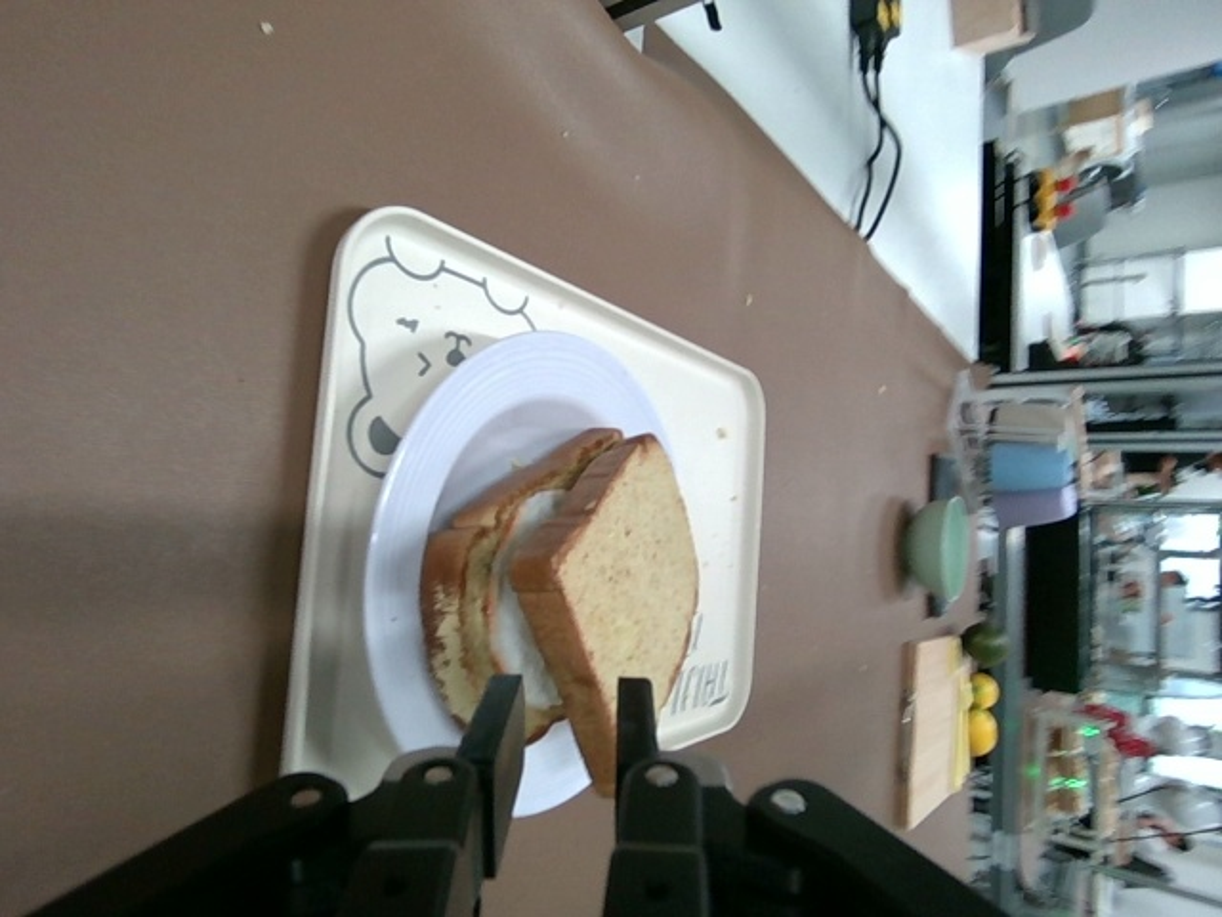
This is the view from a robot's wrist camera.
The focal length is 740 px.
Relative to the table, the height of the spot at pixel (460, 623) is 4.9 cm.
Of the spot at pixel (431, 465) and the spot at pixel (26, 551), the spot at pixel (431, 465) is higher.
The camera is 26.3 cm above the table.
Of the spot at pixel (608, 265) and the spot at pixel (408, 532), the spot at pixel (608, 265) is lower.
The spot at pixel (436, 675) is 3.7 cm above the table.
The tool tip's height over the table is 15.8 cm.
